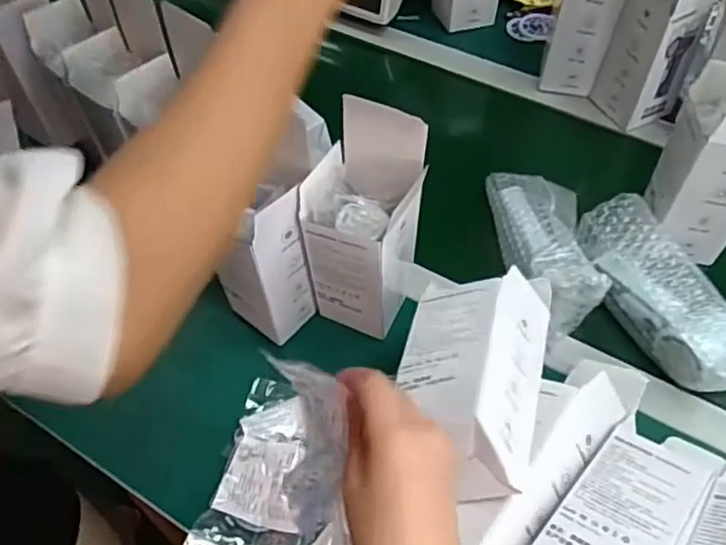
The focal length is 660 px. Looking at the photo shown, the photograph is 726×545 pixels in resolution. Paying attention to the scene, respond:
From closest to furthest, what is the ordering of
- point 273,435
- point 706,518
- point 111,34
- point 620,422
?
point 706,518
point 620,422
point 273,435
point 111,34

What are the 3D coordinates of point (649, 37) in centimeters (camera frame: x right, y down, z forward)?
(31.1, -25.5, 71.2)

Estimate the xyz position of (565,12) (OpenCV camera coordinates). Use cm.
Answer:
(23.7, -30.5, 76.8)

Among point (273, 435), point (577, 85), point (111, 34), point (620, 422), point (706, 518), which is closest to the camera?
point (706, 518)

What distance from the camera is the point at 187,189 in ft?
0.965

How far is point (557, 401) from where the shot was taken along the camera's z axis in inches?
19.63

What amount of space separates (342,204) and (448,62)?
465 mm

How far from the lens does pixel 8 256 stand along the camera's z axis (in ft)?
0.807

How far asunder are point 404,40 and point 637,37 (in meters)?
0.322

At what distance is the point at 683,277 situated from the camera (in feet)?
1.993

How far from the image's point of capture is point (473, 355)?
456 millimetres

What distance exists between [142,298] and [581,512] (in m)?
0.331

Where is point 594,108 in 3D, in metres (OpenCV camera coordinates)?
(0.296, -0.210, 0.839)

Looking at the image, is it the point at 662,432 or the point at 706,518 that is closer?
the point at 706,518

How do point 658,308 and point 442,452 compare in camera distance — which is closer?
point 442,452

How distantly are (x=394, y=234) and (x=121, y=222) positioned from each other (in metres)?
0.303

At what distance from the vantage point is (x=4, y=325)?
24.7 centimetres

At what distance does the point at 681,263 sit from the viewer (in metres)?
0.612

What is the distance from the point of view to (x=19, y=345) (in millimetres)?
253

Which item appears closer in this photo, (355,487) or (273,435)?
(355,487)

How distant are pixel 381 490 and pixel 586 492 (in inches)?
8.18

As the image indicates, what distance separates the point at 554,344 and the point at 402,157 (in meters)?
0.252

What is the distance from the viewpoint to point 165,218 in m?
0.285
